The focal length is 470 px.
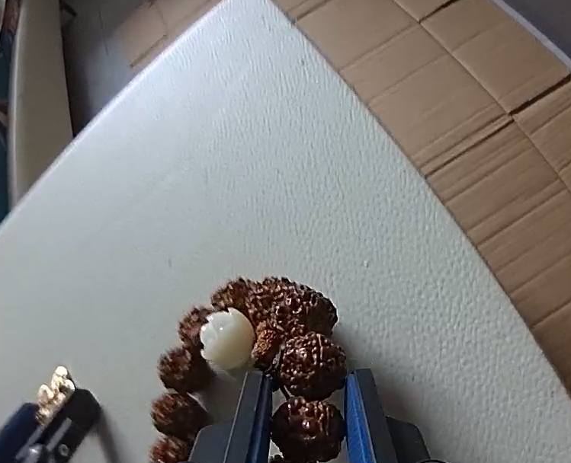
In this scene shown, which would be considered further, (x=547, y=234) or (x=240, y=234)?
(x=547, y=234)

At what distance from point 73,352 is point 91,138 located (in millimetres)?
124

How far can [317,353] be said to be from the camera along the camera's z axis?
0.114 m

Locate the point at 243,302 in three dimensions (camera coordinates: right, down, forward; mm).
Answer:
(-12, 21, 135)

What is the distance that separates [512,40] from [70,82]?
1.122 m

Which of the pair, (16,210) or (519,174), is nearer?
(16,210)

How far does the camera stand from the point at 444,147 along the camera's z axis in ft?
2.036

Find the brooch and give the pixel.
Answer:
[58, 387]

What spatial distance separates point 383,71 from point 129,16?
82.5cm

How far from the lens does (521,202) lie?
21.44 inches

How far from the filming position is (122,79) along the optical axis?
3.492 feet

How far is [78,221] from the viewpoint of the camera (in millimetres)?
240

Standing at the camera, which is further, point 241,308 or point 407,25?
point 407,25

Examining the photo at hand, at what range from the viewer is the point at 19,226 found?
0.900ft

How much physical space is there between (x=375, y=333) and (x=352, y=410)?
0.048m

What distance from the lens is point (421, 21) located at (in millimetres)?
713

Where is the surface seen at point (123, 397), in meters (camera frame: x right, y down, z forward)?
(-0.071, 0.072, 0.188)

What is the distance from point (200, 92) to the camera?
22.2 cm
